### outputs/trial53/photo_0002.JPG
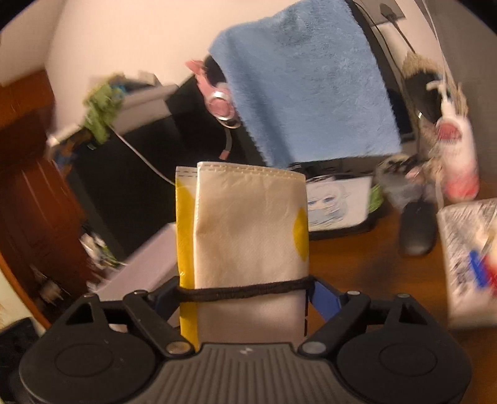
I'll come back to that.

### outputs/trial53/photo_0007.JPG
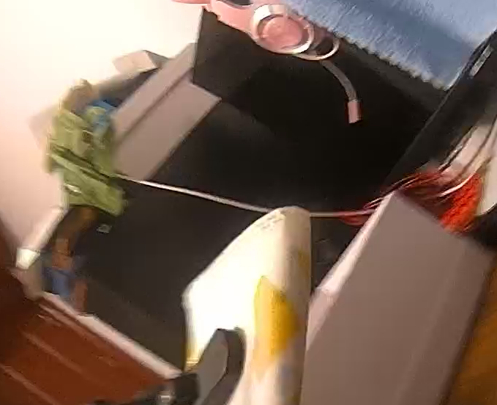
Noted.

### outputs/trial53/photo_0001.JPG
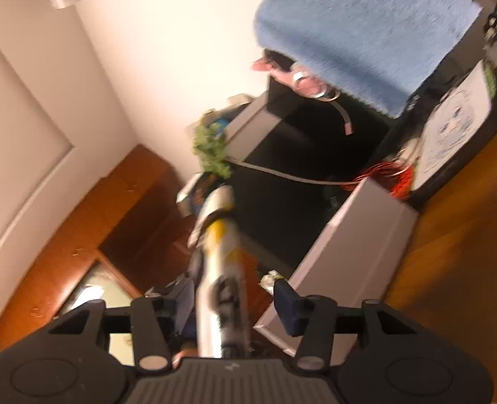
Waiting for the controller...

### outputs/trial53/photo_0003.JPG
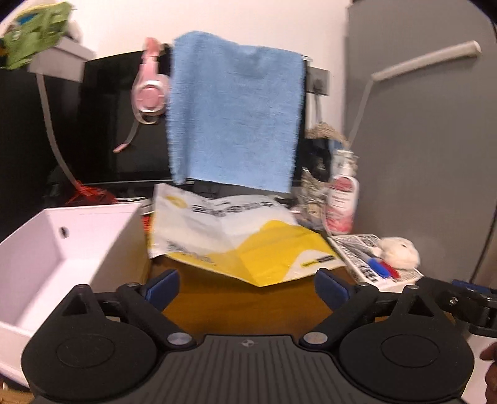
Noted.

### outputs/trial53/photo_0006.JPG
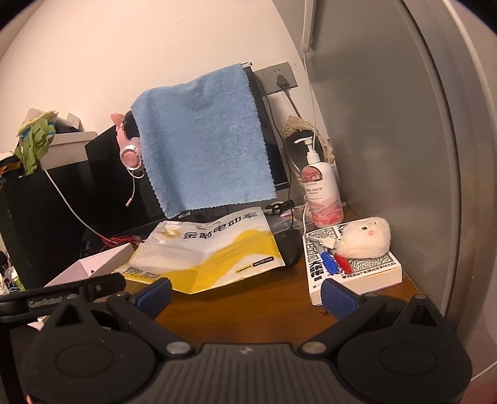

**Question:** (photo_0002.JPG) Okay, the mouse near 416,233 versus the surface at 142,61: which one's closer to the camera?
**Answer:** Should be the mouse near 416,233.

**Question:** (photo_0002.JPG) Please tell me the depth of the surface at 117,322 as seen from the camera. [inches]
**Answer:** 2.8 inches, roughly.

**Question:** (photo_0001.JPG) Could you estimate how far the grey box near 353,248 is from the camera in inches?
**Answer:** Around 14.0 inches.

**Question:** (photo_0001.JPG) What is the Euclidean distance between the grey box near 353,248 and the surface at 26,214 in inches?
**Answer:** Estimated: 92.1 inches.

